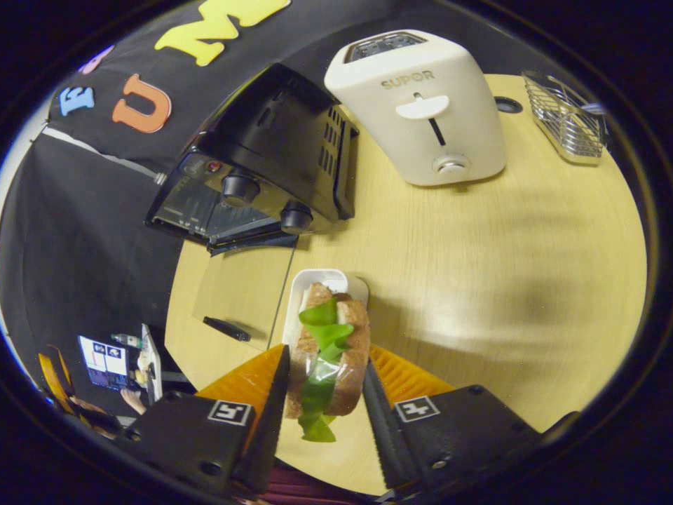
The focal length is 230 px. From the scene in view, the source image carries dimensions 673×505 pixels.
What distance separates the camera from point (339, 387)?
10.1 cm

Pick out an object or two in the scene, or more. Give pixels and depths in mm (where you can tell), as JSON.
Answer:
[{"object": "sandwich", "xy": [328, 347], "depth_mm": 111}, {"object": "oven", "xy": [263, 164], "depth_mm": 173}, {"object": "white toaster", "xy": [422, 106], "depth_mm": 117}, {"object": "wire basket", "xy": [566, 123]}, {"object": "door", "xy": [244, 287], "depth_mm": 356}, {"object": "small white dish", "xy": [328, 281]}]

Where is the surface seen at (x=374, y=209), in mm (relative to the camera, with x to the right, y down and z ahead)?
(46, -58, 264)

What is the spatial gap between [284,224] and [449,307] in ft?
0.605

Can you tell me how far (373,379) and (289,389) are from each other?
49mm

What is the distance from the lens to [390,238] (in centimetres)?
23.8

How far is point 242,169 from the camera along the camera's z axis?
159 millimetres

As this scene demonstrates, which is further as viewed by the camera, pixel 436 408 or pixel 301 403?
pixel 301 403

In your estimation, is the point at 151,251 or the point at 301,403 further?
the point at 151,251

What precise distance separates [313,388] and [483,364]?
14.2 cm

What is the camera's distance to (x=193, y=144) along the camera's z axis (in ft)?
0.425

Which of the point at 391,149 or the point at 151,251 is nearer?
the point at 391,149

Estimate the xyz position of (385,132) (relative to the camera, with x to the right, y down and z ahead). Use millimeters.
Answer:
(42, -110, 158)

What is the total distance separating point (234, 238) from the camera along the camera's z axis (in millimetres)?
359

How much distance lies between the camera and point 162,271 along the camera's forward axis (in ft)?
3.212

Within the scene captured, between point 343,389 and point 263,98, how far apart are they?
0.931 feet

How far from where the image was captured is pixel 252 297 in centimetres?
33.2

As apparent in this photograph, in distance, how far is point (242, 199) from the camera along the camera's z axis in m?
0.175
